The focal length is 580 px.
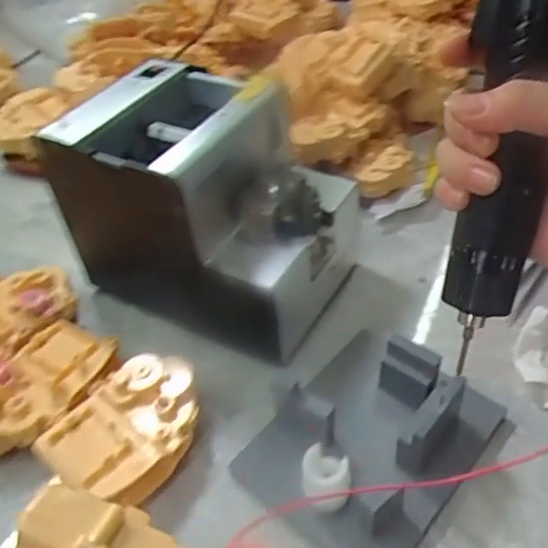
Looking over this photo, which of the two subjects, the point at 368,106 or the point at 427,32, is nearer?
the point at 368,106

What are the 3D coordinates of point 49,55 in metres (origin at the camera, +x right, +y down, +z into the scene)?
(-0.329, -0.320, 0.853)

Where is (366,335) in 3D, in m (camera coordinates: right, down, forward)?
(0.066, 0.044, 0.416)

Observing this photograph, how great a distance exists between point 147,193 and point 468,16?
59.2 cm

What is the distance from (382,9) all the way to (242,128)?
0.504 metres

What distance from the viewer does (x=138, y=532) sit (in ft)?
0.512

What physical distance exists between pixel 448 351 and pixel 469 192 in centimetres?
17.7

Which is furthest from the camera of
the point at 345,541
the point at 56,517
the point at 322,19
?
the point at 322,19

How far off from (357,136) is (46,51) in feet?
1.907

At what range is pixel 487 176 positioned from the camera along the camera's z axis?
246 millimetres

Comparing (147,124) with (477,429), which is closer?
(477,429)

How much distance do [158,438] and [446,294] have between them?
18.3 centimetres

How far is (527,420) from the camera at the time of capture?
360 mm

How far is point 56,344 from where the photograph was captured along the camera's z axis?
1.302 ft

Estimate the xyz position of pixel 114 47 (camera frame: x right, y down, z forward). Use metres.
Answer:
(-0.157, -0.222, 0.572)

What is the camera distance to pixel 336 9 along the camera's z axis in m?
0.807

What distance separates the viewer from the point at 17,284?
443 millimetres

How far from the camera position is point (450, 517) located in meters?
0.323

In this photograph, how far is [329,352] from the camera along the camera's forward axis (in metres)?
0.405

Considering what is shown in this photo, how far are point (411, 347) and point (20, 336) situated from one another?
27.0 centimetres

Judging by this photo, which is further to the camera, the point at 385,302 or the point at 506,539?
the point at 385,302

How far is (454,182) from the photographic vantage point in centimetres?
26.3

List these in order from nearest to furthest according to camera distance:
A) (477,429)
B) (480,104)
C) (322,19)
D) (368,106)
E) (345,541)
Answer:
(480,104) → (345,541) → (477,429) → (368,106) → (322,19)
